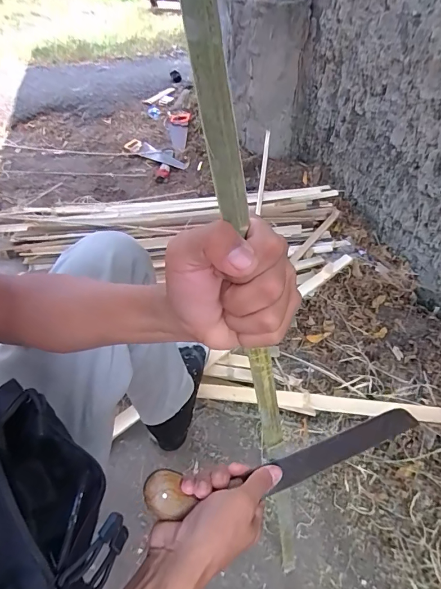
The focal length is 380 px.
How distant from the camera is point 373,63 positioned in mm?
1104

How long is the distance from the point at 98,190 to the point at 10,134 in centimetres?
87.4

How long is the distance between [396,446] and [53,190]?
1.59 metres

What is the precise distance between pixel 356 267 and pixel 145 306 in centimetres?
89.8

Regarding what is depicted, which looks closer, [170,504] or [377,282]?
[170,504]

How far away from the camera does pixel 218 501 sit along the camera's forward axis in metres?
0.33

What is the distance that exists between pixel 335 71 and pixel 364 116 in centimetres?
21.6

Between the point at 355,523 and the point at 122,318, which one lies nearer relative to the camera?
the point at 122,318

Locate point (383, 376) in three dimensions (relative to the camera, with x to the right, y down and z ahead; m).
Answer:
(0.372, 0.187, 0.868)

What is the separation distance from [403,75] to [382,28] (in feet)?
0.53

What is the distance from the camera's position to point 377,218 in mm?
1226

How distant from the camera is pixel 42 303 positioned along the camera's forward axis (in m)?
0.38

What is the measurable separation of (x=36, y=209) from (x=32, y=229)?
0.18 meters

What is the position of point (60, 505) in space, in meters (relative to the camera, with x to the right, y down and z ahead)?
(-0.138, 0.181, 0.329)

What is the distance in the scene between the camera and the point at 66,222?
137.5 cm

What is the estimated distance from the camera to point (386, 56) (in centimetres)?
106.0

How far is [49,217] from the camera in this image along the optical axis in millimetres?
1418

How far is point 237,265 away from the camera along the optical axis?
0.21 meters

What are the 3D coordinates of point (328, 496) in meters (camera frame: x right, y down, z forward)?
(0.207, 0.388, 0.733)

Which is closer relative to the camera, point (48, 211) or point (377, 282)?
point (377, 282)

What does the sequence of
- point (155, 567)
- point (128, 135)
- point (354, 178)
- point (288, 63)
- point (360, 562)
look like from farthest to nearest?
point (128, 135) → point (288, 63) → point (354, 178) → point (360, 562) → point (155, 567)

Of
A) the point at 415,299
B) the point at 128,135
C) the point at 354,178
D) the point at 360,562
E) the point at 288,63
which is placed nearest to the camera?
the point at 360,562

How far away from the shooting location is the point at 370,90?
3.768 ft
